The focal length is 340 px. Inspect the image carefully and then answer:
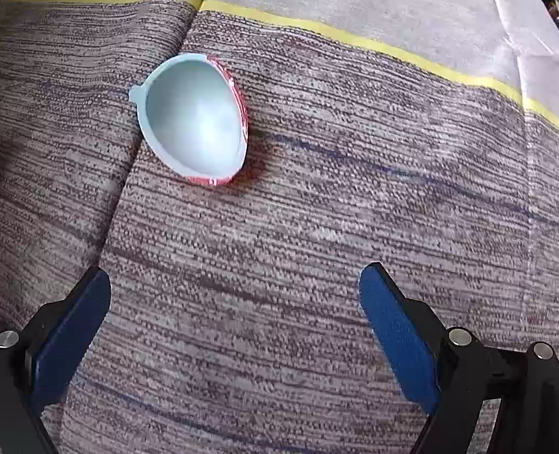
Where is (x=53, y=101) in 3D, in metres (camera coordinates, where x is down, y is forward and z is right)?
(-0.083, 0.179, -0.154)

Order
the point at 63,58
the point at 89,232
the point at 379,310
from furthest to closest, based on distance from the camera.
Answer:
the point at 63,58, the point at 89,232, the point at 379,310

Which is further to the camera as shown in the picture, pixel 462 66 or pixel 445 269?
pixel 462 66

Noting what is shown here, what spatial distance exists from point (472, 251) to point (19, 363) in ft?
0.706

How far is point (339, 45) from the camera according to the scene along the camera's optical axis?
19.8cm

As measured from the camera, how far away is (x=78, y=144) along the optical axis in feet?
0.557

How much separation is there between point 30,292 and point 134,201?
0.087 metres

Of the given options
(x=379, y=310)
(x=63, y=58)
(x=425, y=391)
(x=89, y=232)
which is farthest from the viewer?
(x=63, y=58)

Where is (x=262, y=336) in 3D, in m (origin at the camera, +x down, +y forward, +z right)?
(0.055, 0.164, -0.007)

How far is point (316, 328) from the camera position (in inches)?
6.56

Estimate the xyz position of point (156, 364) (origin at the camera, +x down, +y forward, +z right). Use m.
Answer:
(0.074, 0.157, -0.061)

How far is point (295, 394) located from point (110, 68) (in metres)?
0.221

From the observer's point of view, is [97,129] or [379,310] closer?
[379,310]

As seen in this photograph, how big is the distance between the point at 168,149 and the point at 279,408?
0.487 feet

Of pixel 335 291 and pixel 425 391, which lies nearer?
pixel 425 391

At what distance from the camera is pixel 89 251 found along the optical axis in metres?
0.162

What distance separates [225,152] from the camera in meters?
0.161

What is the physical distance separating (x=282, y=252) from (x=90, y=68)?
6.91 inches

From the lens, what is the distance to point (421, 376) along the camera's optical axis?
0.251ft

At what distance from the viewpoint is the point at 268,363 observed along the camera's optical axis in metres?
0.162

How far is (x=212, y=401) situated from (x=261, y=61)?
197 millimetres

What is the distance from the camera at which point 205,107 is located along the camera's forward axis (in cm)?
16.6

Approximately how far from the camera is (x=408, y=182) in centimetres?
18.2
